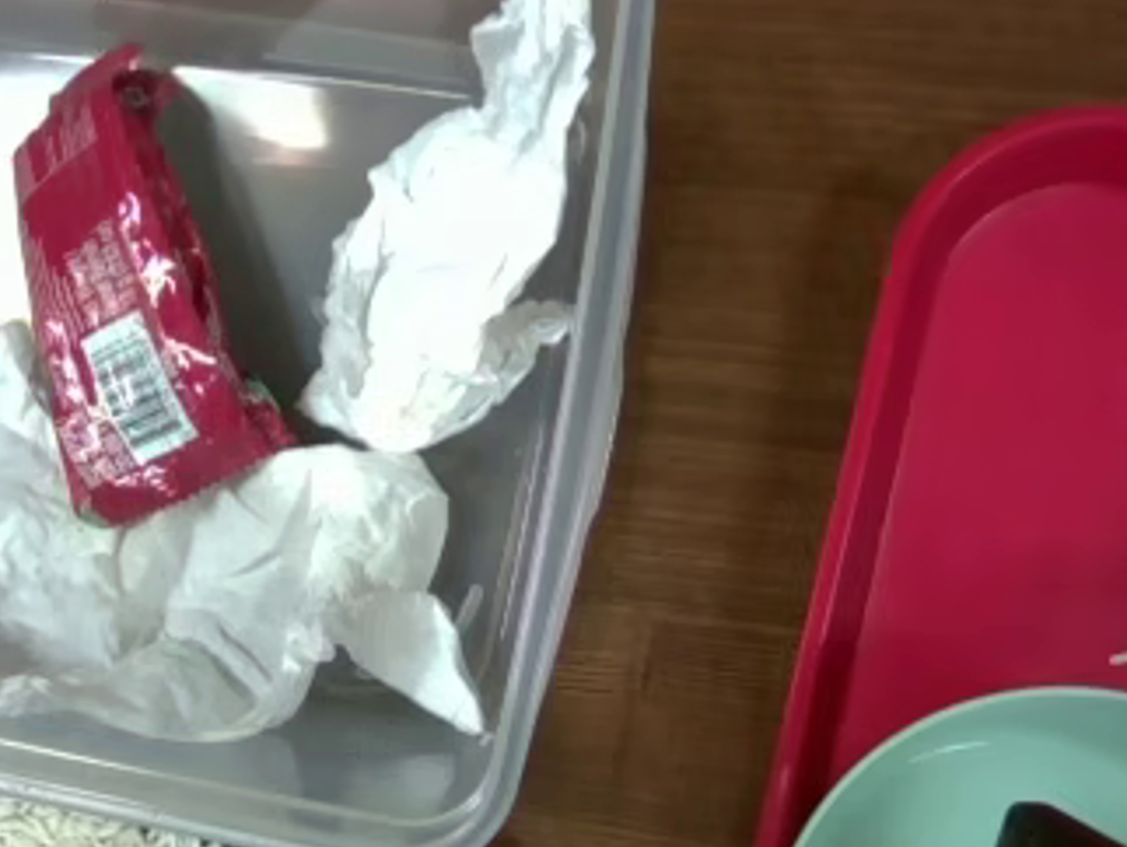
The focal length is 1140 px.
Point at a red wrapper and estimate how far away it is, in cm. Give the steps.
Position in the image: (169, 425)
Edges: (62, 92), (190, 496)
Span in pixels = √((190 − 62)² + (496 − 92)²) = 424 px
Physical span ≈ 10.6 cm
Distance from the camera = focal length × physical span / span in pixels = 1140 × 10.6 / 424 = 28.5 cm
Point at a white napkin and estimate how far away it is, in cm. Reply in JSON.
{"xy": [425, 337], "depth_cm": 25.5}
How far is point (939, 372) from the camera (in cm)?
27.6
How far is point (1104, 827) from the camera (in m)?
0.257
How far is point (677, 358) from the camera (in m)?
0.289
